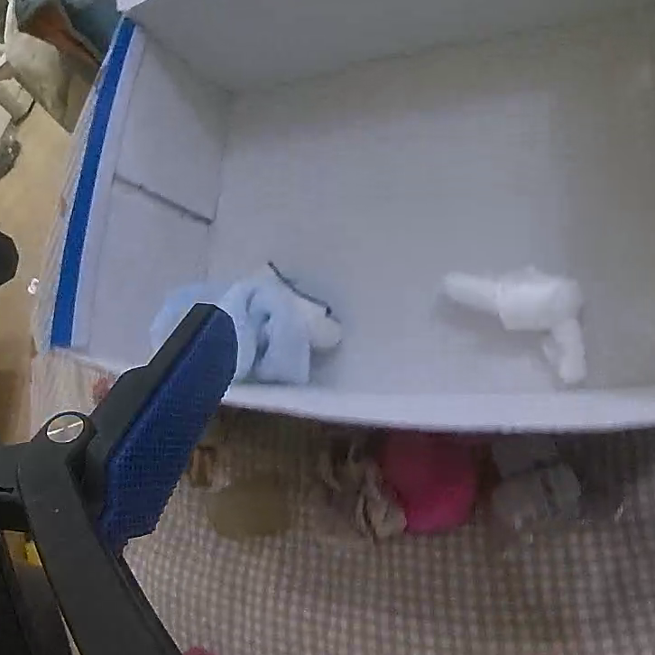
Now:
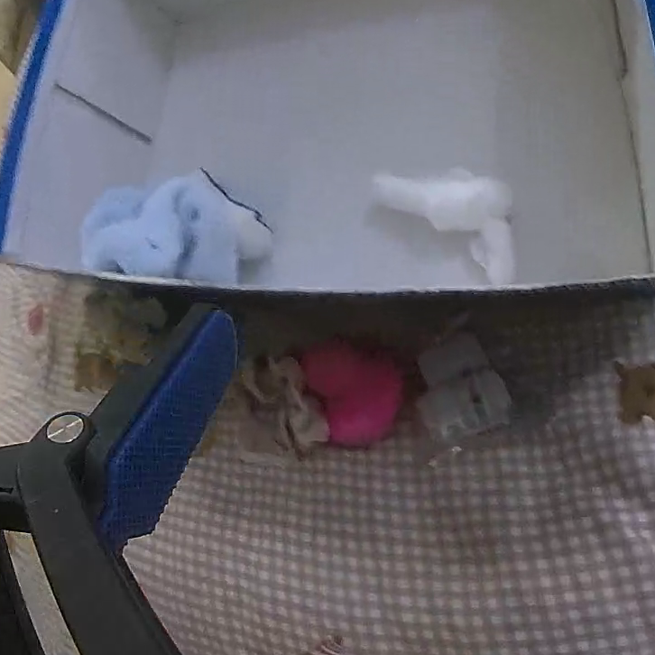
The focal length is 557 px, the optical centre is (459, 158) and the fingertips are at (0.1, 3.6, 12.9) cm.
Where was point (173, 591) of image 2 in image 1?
out of view
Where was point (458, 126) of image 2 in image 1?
[526, 223]
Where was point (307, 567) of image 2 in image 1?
[384, 644]
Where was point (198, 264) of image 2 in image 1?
[272, 364]
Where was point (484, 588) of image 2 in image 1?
out of view
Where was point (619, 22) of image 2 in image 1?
out of view
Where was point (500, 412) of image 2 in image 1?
[570, 503]
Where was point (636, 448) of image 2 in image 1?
out of view
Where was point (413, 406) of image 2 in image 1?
[487, 497]
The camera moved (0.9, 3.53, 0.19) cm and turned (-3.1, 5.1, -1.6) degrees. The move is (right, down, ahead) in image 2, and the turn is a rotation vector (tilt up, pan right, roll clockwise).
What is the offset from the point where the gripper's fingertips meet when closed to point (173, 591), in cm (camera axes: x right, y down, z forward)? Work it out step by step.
Match in image 1: out of view, so can't triangulate
Depth ≈ 18.0 cm
Right of the camera ≈ -13.8 cm
Down from the camera ≈ 20.9 cm
Offset = (right, down, depth) - fingertips = (-13.8, 20.9, 18.0) - (0.1, 3.6, 12.9) = (-13.9, 17.3, 5.1) cm
Between the fingers? no
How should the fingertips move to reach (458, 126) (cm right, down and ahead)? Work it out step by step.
Match in image 1: (526, 223)
Lens distortion: small
With the camera's turn undone = (526, 223) rotated by (3.1, -5.1, 1.6) degrees = (474, 193)
Disparity in y = 193 - 126 = 67 px
Pixels from centre = 193 - 158 = 35 px
Depth = (focal length × move down - pixels from centre × move ahead) / disparity = (557 × 3.53 - 35 × 0.19) / 67 = (1966.21 - 6.65) / 67 = 1959.56 / 67 = 29.2 cm
Right of the camera = (x - centre x) × depth / focal length = (458 - 459) × 29.2 / 557 = -0.1 cm
Down from the camera = (y - centre y) × depth / focal length = (126 - 158) × 29.2 / 557 = -1.7 cm
Offset = (right, down, depth) - fingertips = (-0.1, -1.7, 29.2) - (0.1, 3.6, 12.9) = (-0.2, -5.3, 16.3) cm
Between the fingers? no
